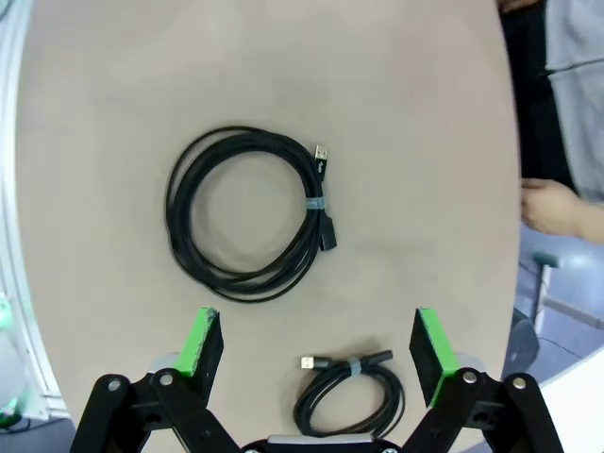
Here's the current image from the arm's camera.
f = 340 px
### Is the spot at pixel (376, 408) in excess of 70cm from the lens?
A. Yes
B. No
B. No

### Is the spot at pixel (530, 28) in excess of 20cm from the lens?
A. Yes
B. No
A. Yes

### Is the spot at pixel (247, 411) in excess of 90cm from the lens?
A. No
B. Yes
A. No

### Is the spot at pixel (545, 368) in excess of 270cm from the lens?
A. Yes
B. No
B. No

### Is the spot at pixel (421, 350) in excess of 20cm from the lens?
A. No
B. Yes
A. No

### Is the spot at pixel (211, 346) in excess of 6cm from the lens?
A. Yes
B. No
A. Yes

